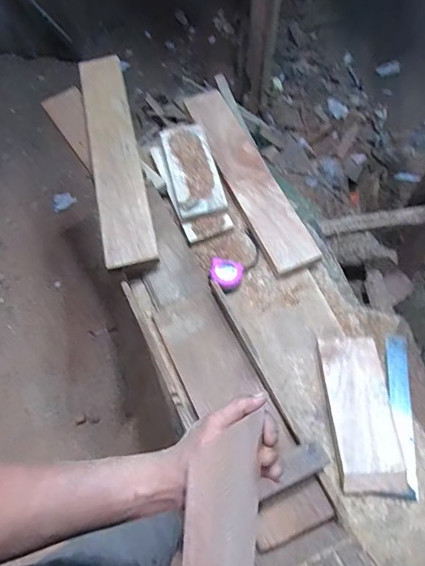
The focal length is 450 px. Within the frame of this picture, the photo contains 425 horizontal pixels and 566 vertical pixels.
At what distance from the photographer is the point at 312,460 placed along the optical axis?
2.238ft

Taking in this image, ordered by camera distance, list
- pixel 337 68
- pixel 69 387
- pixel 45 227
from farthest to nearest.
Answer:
1. pixel 337 68
2. pixel 45 227
3. pixel 69 387

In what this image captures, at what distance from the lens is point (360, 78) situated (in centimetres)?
246.2

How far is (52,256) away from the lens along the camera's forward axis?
1.747 meters

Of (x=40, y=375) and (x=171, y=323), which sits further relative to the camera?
(x=40, y=375)

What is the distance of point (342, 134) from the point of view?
203.8 cm

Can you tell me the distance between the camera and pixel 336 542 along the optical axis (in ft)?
2.197

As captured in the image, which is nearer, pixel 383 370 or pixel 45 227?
pixel 383 370

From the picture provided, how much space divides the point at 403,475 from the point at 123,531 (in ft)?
1.489

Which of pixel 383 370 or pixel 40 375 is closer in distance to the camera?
pixel 383 370

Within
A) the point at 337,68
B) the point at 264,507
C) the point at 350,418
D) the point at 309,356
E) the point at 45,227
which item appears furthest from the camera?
the point at 337,68

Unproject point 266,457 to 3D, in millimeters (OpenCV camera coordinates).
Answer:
(52, 167, 429)

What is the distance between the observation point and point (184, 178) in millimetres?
1084

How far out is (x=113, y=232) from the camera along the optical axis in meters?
0.934

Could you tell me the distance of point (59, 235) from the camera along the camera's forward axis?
176.4 cm

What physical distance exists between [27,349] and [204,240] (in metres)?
0.935

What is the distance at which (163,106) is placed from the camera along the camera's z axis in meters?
2.064

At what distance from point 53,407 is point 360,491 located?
1115mm

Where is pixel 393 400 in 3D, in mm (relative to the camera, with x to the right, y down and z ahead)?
(325, 213, 818)

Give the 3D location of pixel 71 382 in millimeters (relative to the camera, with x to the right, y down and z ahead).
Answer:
(-491, 348, 1548)

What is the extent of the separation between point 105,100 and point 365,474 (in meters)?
1.065

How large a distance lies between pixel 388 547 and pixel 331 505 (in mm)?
133

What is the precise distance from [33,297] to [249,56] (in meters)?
1.226
